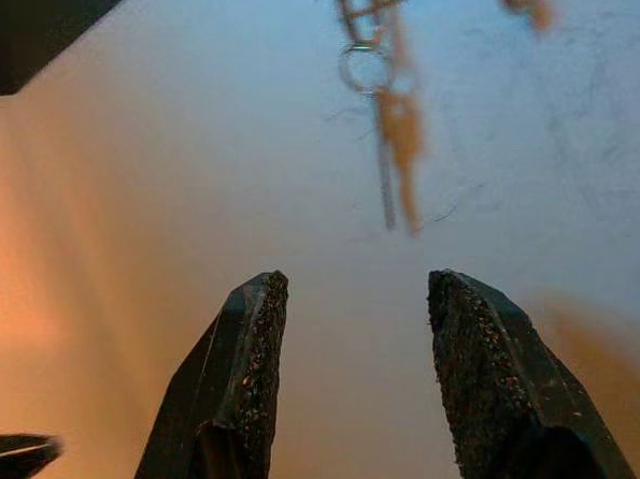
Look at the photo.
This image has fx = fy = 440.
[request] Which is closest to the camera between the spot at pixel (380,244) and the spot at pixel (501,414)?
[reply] spot at pixel (501,414)
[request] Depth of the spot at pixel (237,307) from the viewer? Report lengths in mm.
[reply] 89
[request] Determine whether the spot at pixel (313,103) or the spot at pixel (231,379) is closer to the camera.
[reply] spot at pixel (231,379)
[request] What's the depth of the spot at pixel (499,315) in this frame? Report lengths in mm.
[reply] 84
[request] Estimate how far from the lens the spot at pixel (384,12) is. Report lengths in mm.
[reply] 164
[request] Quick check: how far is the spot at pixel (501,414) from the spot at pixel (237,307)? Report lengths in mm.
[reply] 52
